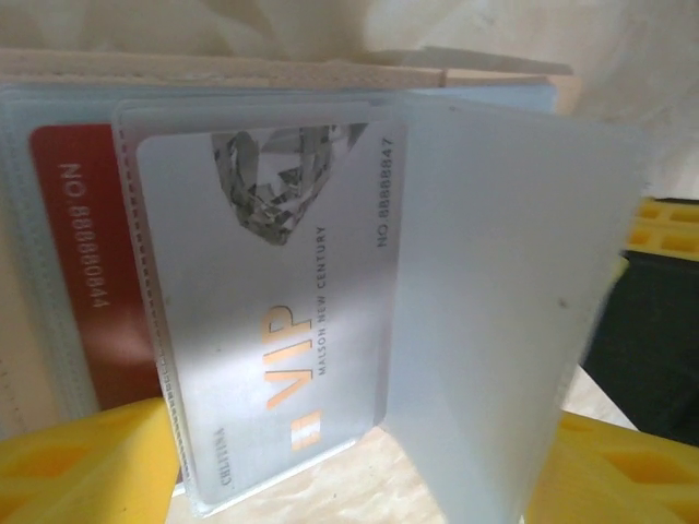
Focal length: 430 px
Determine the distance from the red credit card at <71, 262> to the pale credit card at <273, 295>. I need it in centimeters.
4.0 cm.

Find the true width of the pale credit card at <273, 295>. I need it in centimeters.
5.9 cm.

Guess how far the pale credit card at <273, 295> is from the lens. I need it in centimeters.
9.7 cm.

